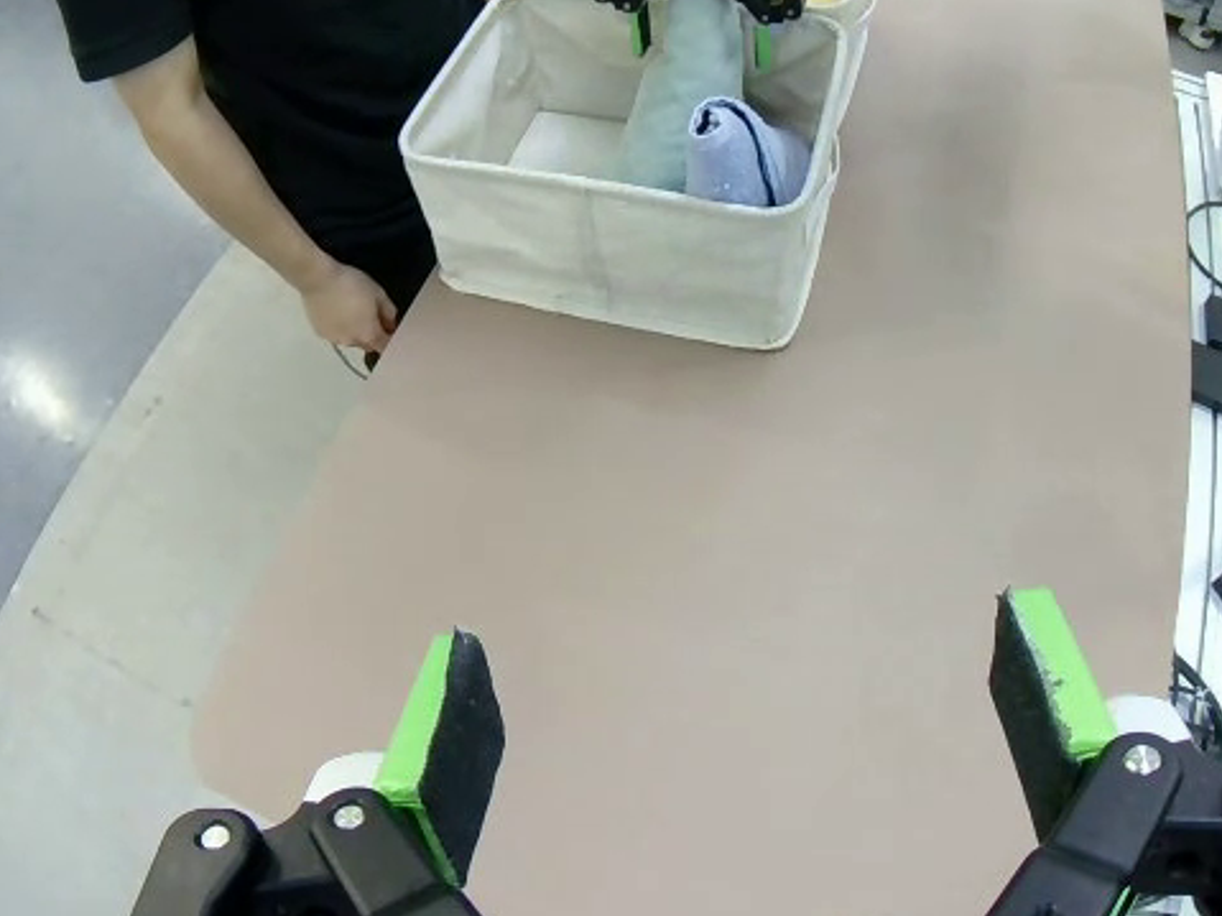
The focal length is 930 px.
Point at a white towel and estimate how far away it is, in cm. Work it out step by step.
Position in the image: (746, 162)
Edge pixels: (742, 202), (755, 113)
Size in pixels = √((755 − 742)² + (202 − 113)²) = 90 px
True size ≈ 5.6 cm
Distance from the camera = focal length × true size ÷ size in pixels = 930 × 5.6 ÷ 90 = 57.9 cm
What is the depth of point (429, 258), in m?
0.964
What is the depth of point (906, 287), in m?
0.686
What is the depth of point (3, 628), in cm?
144.9
